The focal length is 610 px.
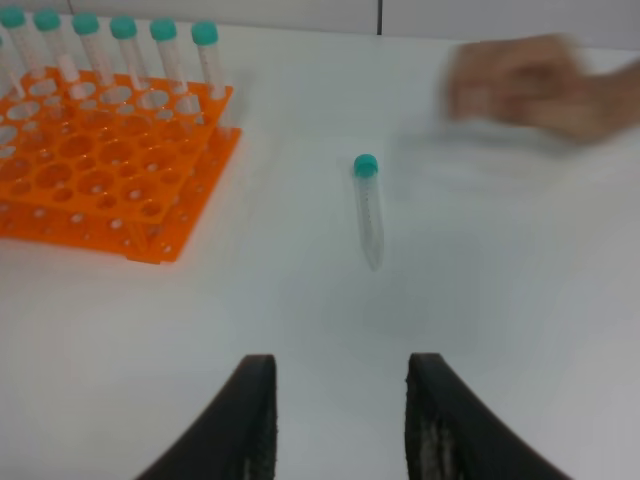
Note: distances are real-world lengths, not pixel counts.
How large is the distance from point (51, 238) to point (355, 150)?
26.5cm

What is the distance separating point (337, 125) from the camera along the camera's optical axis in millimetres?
577

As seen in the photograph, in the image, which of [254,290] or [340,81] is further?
[340,81]

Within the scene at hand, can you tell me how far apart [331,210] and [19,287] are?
0.812 ft

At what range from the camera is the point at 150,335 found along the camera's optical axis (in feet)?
1.420

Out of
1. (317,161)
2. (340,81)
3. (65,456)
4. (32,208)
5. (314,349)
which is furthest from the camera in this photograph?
(340,81)

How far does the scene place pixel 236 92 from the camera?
0.616 m

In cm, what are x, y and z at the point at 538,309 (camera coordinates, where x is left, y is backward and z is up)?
(-15.2, -43.3, -4.9)

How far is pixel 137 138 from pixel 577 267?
360mm

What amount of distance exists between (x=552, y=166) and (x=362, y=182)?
164 millimetres

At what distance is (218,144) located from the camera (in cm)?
54.2

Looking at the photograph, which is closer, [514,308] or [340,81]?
[514,308]

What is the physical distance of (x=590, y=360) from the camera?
0.405 m

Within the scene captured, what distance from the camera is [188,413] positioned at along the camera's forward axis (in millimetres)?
393

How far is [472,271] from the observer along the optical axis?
1.499ft

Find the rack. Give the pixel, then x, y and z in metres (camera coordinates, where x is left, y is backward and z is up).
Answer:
(101, 170), at (0.172, -0.476, 0.054)

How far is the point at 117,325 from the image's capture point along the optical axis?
1.443 ft

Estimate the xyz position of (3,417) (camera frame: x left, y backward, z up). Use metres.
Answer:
(0.206, -0.397, -0.114)

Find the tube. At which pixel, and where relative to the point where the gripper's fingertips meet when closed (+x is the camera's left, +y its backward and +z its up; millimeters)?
(369,210), offset (-36, -382, 55)
